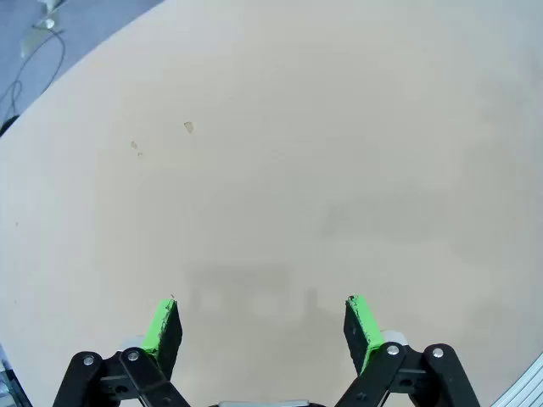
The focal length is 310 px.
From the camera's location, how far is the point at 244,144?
27.4 cm

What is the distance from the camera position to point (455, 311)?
9.45 inches

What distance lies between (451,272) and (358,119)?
0.165 metres

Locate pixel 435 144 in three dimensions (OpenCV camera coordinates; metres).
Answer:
(0.151, -0.072, 0.260)

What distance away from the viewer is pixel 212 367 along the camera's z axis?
9.77 inches

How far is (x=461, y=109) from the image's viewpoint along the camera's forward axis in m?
0.262

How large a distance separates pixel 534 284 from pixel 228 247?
314 mm

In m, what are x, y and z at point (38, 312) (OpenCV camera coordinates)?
(-0.272, 0.105, 0.262)

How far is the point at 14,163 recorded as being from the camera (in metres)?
0.290

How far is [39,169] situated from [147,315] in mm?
225

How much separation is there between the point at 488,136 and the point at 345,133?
0.156 metres

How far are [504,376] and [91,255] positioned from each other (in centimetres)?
44.3

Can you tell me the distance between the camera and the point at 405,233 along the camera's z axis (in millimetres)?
253

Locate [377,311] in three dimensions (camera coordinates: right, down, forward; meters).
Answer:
(0.086, 0.078, 0.245)

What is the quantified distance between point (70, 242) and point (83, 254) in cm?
2.3

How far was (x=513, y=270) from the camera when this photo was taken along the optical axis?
23.9 cm

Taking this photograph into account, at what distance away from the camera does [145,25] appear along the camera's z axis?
0.306 m

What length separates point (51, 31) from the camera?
1.372 meters
